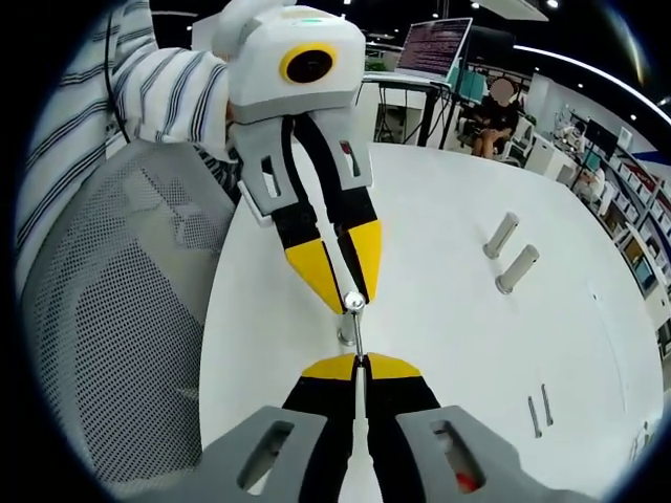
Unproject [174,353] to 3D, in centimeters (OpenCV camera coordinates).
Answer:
(-16.6, 9.3, 14.8)

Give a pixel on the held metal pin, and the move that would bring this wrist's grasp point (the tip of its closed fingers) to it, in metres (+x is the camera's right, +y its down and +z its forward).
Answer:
(351, 304), offset (-0.002, -0.034, 0.002)

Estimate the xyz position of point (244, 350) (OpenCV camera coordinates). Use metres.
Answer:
(-0.087, 0.078, 0.159)

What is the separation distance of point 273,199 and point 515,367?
0.252 meters

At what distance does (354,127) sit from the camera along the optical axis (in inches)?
5.05

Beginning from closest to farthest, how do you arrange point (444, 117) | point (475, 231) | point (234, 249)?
point (234, 249), point (475, 231), point (444, 117)

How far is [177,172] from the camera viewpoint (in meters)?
0.189

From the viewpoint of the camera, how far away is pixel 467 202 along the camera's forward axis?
331mm

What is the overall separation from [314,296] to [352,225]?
98 millimetres

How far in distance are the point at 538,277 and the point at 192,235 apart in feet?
1.496

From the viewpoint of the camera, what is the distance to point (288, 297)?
0.647 ft

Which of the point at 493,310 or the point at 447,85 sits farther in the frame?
the point at 447,85

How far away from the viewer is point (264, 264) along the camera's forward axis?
21.9 centimetres

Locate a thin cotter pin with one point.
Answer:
(356, 337)

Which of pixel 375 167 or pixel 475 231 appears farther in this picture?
pixel 375 167

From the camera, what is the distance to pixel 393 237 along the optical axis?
0.850 feet

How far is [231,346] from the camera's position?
0.523 ft

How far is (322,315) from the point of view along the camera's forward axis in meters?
0.188

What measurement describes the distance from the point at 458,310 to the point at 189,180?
1.106ft
